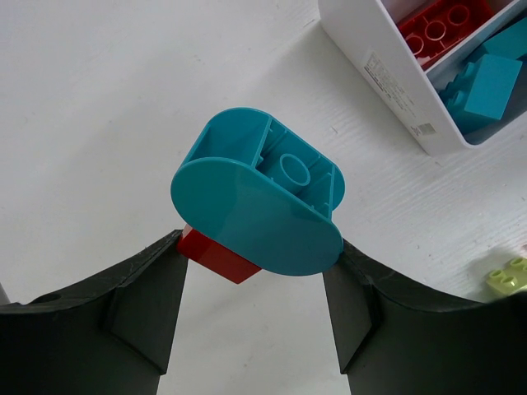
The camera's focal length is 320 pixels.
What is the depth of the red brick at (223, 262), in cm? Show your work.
True size ≈ 3.2 cm
Edges: (180, 237), (248, 277)
Apparent size = √((248 - 180)² + (277 - 237)²) = 79 px
Depth = focal length × true size / apparent size = 320 × 3.2 / 79 = 13.0 cm
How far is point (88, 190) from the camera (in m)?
0.307
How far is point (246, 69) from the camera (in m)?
0.267
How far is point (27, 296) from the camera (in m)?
0.330
